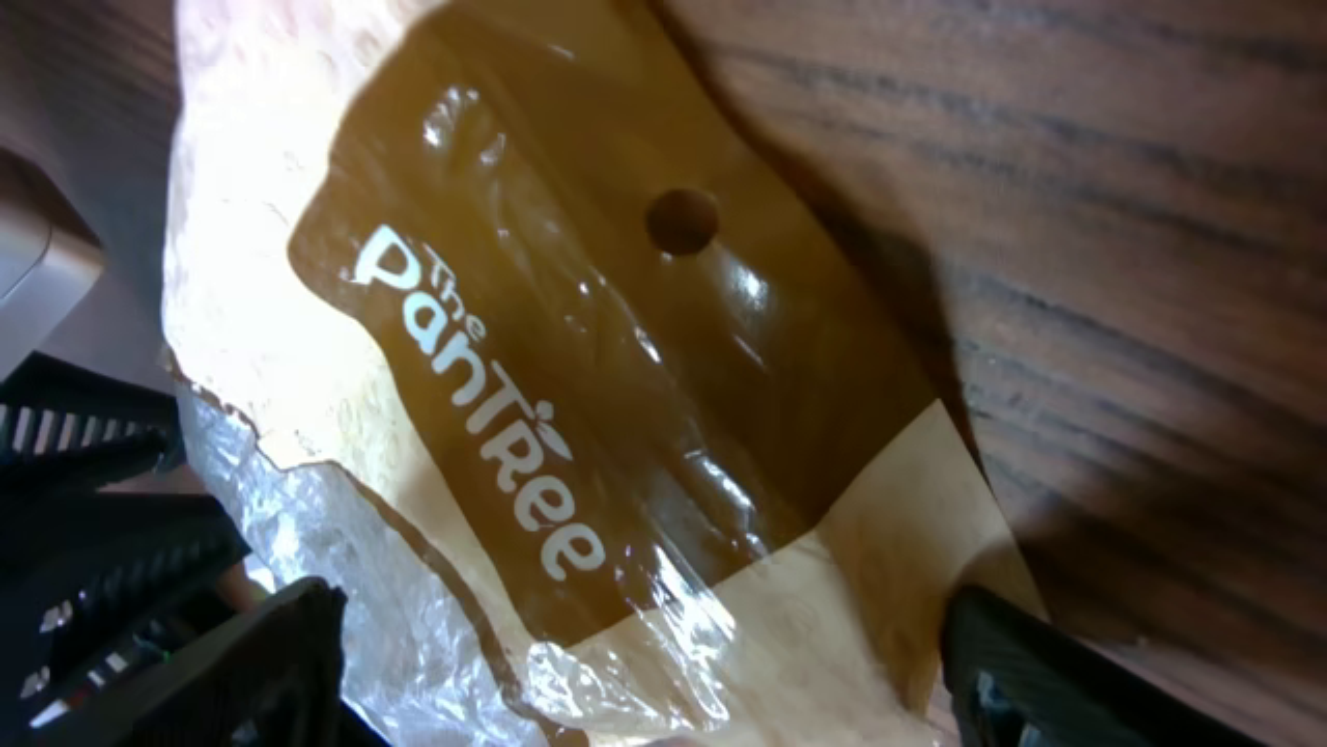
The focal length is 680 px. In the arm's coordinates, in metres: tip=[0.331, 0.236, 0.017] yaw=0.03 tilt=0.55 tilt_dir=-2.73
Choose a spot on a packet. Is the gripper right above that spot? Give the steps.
Packet: at (523, 310)
Going straight down, the gripper lands at: (656, 617)
Gap right in the picture ~ -0.019 m
Gap up in the picture ~ 0.044 m
Picture right, in the arm's axes = (cos(yaw), sin(yaw)) = (cos(0.03), sin(0.03)) = (1.000, 0.030)
Picture up, in the arm's axes = (-sin(yaw), cos(yaw)) = (-0.030, 1.000)
Move = gap right * picture right + gap up * picture up = -0.019 * (1.000, 0.030) + 0.044 * (-0.030, 1.000) = (-0.020, 0.043) m
Target = tip + move = (0.331, 0.236) + (-0.020, 0.043) = (0.311, 0.279) m
Length of the move = sqrt((-0.020)**2 + 0.043**2) = 0.047 m
Lined up (within 0.02 m)? 0.047 >= 0.02, so no
